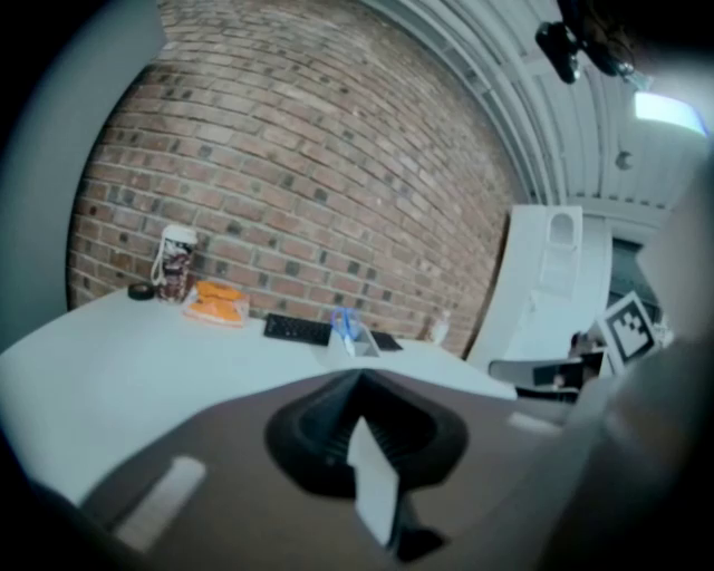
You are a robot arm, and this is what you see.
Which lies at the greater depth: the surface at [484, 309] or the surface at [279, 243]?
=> The surface at [484, 309] is further away.
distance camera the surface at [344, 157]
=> Approximately 17.8 in.
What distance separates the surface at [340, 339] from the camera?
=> 13.6 in or so.
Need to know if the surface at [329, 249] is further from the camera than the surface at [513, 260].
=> no
